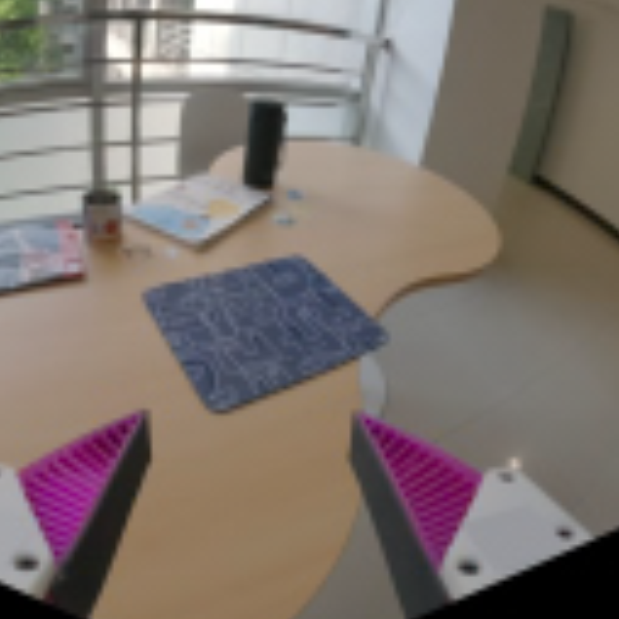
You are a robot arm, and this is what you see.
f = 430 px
How far away from the viewer does the surface at (182, 358) sit?
approx. 0.53 metres

Farther one, the surface at (12, 124) or the surface at (416, 148)?
the surface at (416, 148)

what is distance of the surface at (134, 353) to the camera
approx. 0.52 metres

Measured from the camera, is the surface at (285, 431) farther than the surface at (17, 80)? True or false?
false

Work out how far the surface at (519, 338) is from the camera's viewpoint.
approx. 2.04 metres

